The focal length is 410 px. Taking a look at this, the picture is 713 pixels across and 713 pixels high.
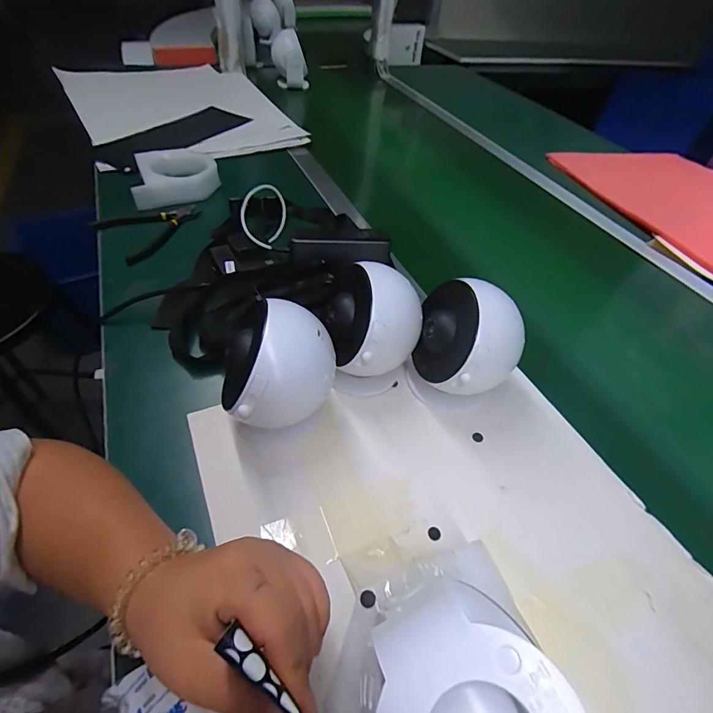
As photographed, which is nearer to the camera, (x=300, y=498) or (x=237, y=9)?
(x=300, y=498)

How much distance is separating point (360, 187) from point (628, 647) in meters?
1.37

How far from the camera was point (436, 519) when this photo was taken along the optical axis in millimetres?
342

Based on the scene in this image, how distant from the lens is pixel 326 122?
1.26 meters

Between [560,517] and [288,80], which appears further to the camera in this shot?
[288,80]

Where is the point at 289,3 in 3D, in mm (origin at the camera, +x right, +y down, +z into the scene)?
(-257, -1350, 1562)

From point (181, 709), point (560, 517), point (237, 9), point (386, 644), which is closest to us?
point (386, 644)

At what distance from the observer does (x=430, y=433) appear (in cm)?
40.0

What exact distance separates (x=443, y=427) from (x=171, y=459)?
0.26 metres

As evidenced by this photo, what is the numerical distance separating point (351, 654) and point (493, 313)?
27.0 centimetres

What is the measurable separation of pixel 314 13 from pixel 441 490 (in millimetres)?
2292

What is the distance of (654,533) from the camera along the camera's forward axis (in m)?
0.34

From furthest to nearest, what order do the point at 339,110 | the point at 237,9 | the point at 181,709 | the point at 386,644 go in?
the point at 339,110
the point at 237,9
the point at 181,709
the point at 386,644

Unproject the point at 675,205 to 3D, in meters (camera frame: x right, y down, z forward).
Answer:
(0.709, -0.335, 0.905)

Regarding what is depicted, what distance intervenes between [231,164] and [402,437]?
68.0 cm

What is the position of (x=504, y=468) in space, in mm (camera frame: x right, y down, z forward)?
(137, 104, 378)

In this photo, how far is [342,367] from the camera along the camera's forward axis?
1.254 feet

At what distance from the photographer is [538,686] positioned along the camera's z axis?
6.54 inches

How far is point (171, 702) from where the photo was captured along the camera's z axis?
0.23 meters

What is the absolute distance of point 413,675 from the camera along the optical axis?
0.573ft

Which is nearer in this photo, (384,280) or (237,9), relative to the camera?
(384,280)

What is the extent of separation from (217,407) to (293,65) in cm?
102.7

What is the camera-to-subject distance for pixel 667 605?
0.31 meters
